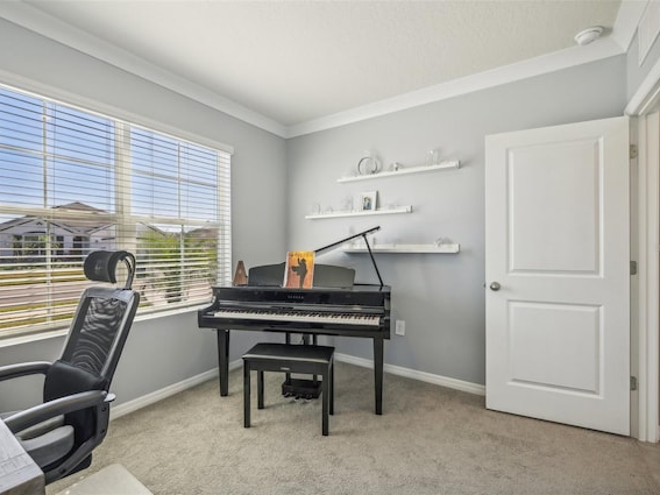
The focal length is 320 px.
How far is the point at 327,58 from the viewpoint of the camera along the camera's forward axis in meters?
2.32

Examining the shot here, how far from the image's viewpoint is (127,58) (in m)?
2.25

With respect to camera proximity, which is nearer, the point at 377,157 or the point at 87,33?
the point at 87,33

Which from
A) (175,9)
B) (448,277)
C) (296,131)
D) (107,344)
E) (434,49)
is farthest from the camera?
(296,131)

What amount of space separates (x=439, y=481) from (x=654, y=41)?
2446mm

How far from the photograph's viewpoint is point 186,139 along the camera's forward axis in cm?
267

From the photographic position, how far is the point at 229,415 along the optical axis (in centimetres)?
227

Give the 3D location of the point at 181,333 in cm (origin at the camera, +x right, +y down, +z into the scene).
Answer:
(-124, 71, 265)

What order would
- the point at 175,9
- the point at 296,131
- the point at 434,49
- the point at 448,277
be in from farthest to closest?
the point at 296,131 → the point at 448,277 → the point at 434,49 → the point at 175,9

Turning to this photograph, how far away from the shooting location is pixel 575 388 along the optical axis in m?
2.16

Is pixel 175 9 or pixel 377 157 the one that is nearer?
pixel 175 9

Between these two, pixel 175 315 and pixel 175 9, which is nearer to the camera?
pixel 175 9

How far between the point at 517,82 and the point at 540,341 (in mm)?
1908

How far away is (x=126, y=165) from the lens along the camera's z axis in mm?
2333

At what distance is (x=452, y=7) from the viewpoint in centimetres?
184

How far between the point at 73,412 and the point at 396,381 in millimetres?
2318

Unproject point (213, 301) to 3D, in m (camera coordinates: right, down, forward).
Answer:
(-0.93, 0.43, 2.54)

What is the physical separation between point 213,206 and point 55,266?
1300mm

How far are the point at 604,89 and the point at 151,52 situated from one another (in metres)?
3.10

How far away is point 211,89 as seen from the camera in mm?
2763

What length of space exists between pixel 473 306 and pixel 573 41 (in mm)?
1955

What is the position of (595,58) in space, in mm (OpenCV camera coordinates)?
(1778, -1265, 2216)

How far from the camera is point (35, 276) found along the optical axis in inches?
74.3
